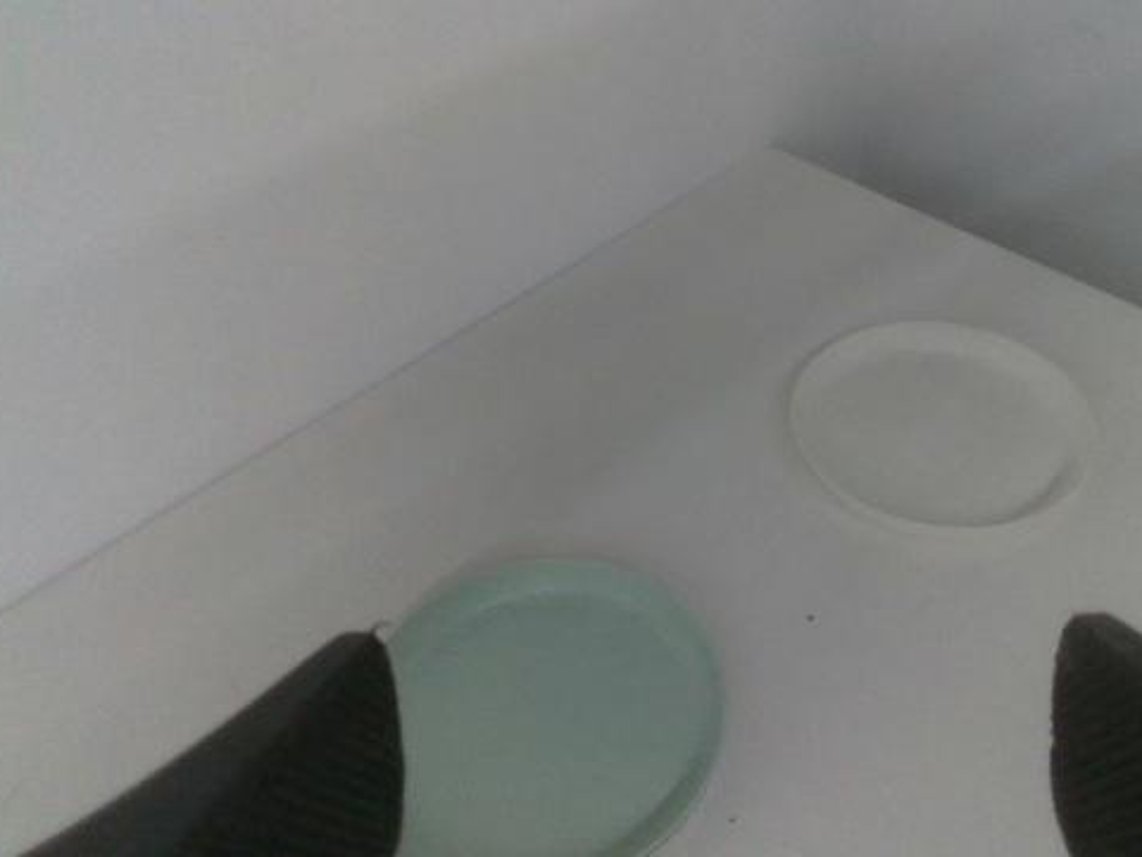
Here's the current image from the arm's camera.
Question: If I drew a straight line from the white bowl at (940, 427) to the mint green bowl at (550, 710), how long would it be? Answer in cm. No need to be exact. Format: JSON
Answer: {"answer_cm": 30}

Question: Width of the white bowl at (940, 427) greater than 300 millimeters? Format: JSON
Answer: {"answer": false}

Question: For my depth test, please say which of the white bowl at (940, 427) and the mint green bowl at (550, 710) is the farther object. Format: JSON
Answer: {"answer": "white bowl"}

